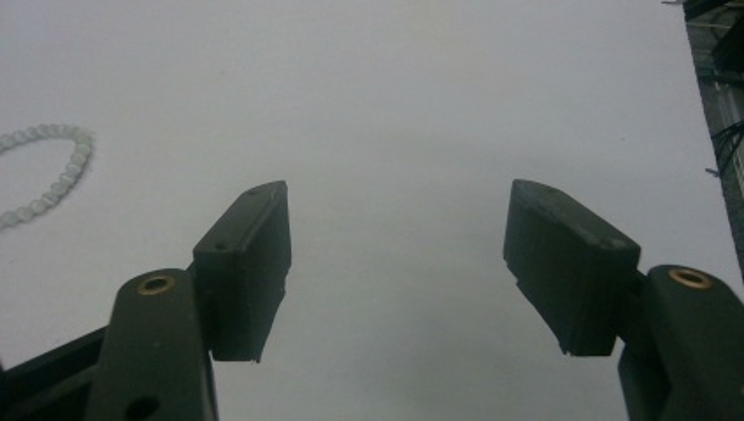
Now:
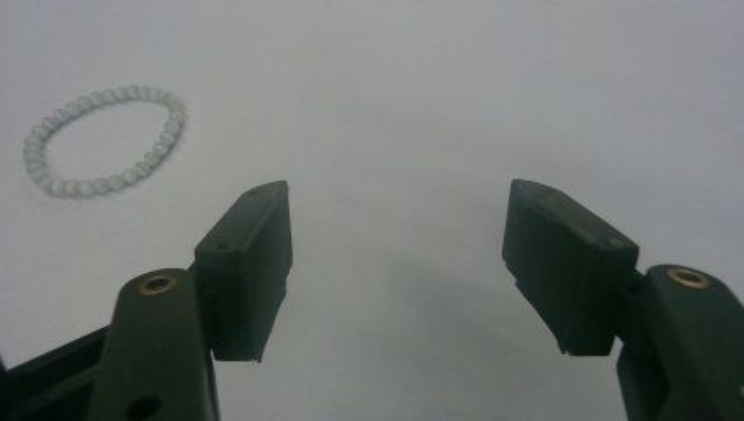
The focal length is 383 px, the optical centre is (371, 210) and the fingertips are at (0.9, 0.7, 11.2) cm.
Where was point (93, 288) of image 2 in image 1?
[5, 312]
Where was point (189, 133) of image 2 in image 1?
[97, 162]
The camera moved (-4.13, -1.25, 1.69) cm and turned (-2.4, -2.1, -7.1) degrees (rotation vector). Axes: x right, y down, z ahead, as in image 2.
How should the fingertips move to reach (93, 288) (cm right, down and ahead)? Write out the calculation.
Same point in image 1: (5, 312)
Lens distortion: small
Without the rotation = (5, 312) rotated by (2.4, 2.1, 7.1) degrees = (25, 249)
Disparity in x = 25 - 93 = -68 px
Pixels from centre = 25 - 371 = -346 px
Depth = (focal length · move right - pixels from centre · move ahead) / disparity = (383 · (-4.13) - (-346) · 1.69) / (-68) = (-1581.79 - (-584.74)) / (-68) = -997.05 / (-68) = 14.7 cm
Right of the camera = (x - centre x) · depth / focal length = (93 - 371) · 14.7 / 383 = -10.7 cm
Down from the camera = (y - centre y) · depth / focal length = (288 - 210) · 14.7 / 383 = 3.0 cm
Offset = (right, down, depth) - fingertips = (-10.7, 3.0, 14.7) - (0.9, 0.7, 11.2) = (-11.6, 2.3, 3.5) cm
If I closed now, would that point be between the fingertips? no
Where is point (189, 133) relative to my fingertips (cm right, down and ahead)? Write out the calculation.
Same point in image 1: (97, 162)
Lens distortion: small
Without the rotation = (97, 162) rotated by (2.4, 2.1, 7.1) degrees = (124, 115)
Disparity in x = 124 - 189 = -65 px
Pixels from centre = 124 - 371 = -247 px
Depth = (focal length · move right - pixels from centre · move ahead) / disparity = (383 · (-4.13) - (-247) · 1.69) / (-65) = (-1581.79 - (-417.43)) / (-65) = -1164.36 / (-65) = 17.9 cm
Right of the camera = (x - centre x) · depth / focal length = (189 - 371) · 17.9 / 383 = -8.5 cm
Down from the camera = (y - centre y) · depth / focal length = (133 - 210) · 17.9 / 383 = -3.6 cm
Offset = (right, down, depth) - fingertips = (-8.5, -3.6, 17.9) - (0.9, 0.7, 11.2) = (-9.4, -4.3, 6.7) cm
If I closed now, would that point be between the fingertips? no
